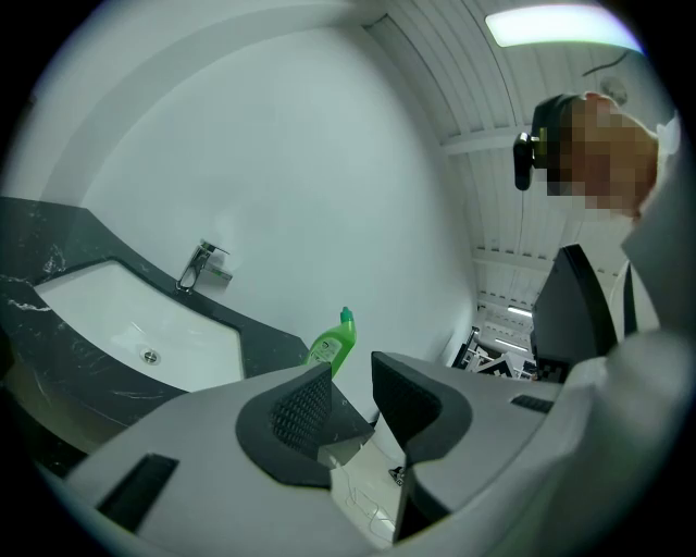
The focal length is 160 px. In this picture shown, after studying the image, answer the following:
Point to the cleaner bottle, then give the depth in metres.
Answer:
[333,344], 0.357 metres

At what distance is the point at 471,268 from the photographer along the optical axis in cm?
233.3

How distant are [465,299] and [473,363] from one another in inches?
66.46

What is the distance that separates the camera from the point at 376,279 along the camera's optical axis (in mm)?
954

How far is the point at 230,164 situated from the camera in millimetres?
413

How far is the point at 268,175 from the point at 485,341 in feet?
21.775

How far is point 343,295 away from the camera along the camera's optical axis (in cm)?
82.6

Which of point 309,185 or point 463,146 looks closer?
point 309,185

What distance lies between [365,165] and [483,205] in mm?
1739

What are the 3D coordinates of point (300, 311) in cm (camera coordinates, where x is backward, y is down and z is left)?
(-70.0, 15.6, 21.6)

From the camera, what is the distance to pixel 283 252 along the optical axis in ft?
1.984

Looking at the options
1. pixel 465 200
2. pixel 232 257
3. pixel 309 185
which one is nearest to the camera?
pixel 232 257

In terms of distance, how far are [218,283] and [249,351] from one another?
283 mm

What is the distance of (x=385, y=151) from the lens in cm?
79.8

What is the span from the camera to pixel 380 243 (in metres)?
0.911

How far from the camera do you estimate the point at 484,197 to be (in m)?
1.464

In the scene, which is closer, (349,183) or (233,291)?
(233,291)

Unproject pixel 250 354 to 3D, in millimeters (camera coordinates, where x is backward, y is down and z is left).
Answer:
(-364, 201, 255)
